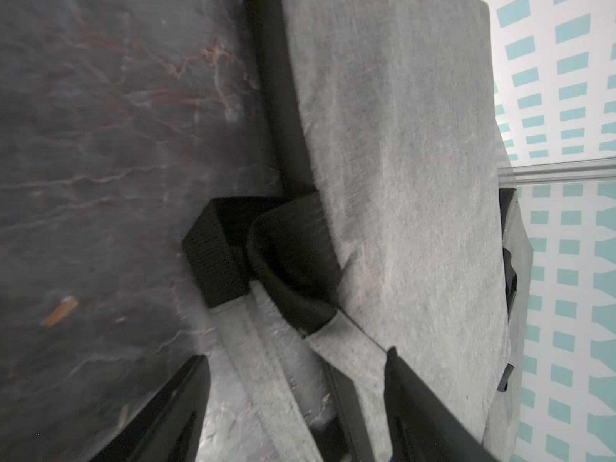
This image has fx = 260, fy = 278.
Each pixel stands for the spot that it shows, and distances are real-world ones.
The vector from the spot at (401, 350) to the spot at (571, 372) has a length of 63cm.
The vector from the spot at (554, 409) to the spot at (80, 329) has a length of 77cm.
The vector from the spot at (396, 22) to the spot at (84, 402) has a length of 19cm.
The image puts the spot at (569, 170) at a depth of 60cm.
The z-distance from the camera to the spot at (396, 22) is 13cm.
